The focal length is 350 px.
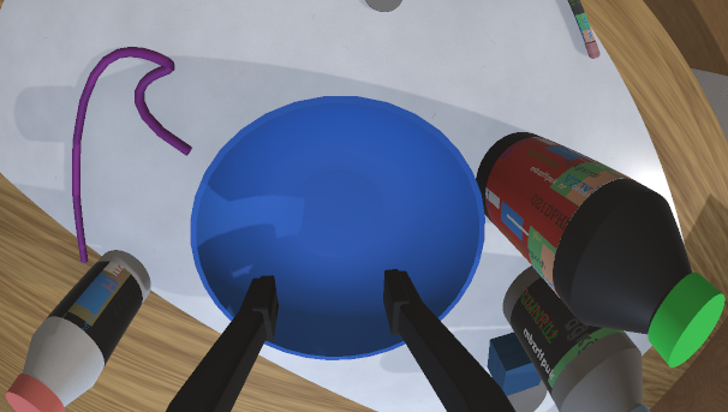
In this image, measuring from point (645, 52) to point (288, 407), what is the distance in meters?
0.405

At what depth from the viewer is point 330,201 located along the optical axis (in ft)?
0.628

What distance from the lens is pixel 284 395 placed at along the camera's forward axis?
25.8 centimetres

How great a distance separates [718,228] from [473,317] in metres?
0.336

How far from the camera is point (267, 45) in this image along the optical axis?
0.524ft

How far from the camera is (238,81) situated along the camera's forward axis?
165 mm

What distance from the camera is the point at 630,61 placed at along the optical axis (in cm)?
18.0

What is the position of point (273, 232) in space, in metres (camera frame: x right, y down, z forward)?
(-0.052, 0.015, 0.194)

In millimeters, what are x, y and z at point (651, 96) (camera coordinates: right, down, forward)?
(216, -85, 191)

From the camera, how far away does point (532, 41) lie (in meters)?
0.172

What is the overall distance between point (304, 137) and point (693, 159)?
33.2cm

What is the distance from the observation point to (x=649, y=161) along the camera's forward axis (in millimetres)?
210

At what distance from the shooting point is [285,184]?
0.184 metres

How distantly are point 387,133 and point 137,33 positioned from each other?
0.146 m
